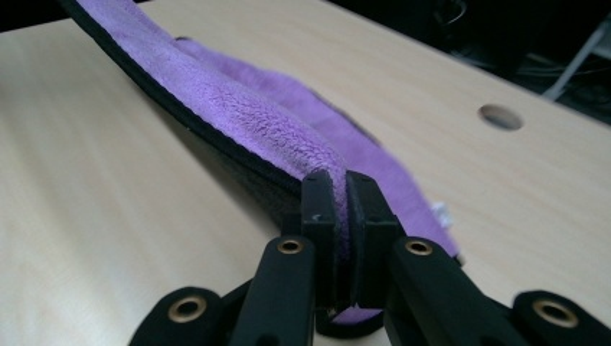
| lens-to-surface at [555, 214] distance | 10.9 inches. |
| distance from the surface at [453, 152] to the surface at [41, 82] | 18.5 inches. |
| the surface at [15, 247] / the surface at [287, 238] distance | 10.3 inches. |
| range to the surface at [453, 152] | 12.8 inches. |
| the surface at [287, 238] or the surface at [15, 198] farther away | The surface at [15, 198]. |
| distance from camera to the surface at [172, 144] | 12.0 inches. |
